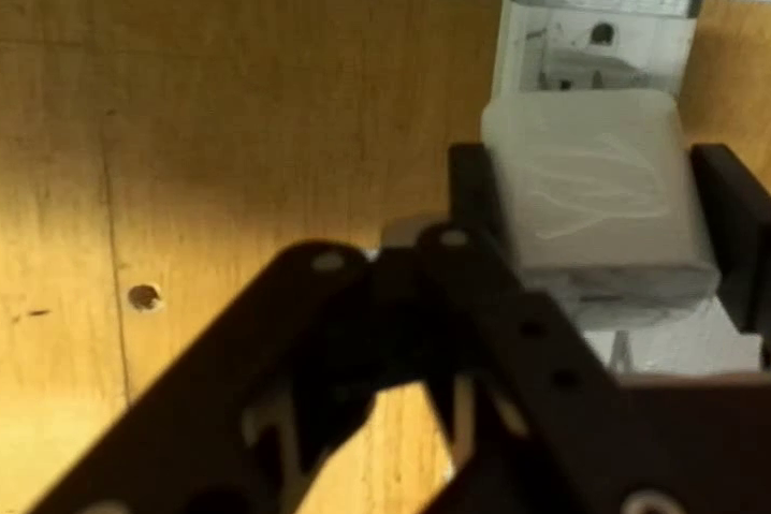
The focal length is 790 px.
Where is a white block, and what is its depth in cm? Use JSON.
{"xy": [586, 146], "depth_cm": 16.2}
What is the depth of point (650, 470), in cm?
7.0
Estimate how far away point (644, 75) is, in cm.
18.7
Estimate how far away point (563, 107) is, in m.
0.168
